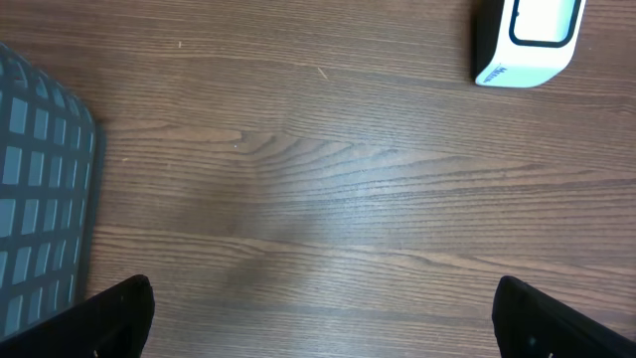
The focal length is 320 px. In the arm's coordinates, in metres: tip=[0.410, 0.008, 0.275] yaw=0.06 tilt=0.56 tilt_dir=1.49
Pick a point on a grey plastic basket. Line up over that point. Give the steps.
Grey plastic basket: pixel (50, 132)
Spot straight below the gripper: (297, 233)
Gap right in the image ≈ -0.211 m
Gap up in the image ≈ 0.088 m
Image right, in the arm's axes = (cos(yaw), sin(yaw)) = (cos(0.06), sin(0.06)) = (0.998, 0.060)
Image up, in the arm's axes = (-sin(yaw), cos(yaw)) = (-0.060, 0.998)
Move = gap right × image right + gap up × image up = -0.211 × (0.998, 0.060) + 0.088 × (-0.060, 0.998) = (-0.216, 0.075) m
Target = tip + move = (0.410, 0.008) + (-0.216, 0.075) = (0.194, 0.083) m
Length of the move = √((-0.216)² + 0.075²) = 0.229 m
Lined up before the move (within 0.02 m)? 0.229 ≥ 0.02, so no
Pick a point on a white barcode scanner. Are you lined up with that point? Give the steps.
White barcode scanner: pixel (527, 29)
Spot straight below the gripper: (297, 233)
Gap right in the image ≈ 0.243 m
Gap up in the image ≈ 0.224 m
Image right, in the arm's axes = (cos(yaw), sin(yaw)) = (cos(0.06), sin(0.06)) = (0.998, 0.060)
Image up, in the arm's axes = (-sin(yaw), cos(yaw)) = (-0.060, 0.998)
Move = gap right × image right + gap up × image up = 0.243 × (0.998, 0.060) + 0.224 × (-0.060, 0.998) = (0.229, 0.238) m
Target = tip + move = (0.410, 0.008) + (0.229, 0.238) = (0.639, 0.246) m
Length of the move = √(0.229² + 0.238²) = 0.330 m
Lined up (within 0.02 m)? 0.330 ≥ 0.02, so no
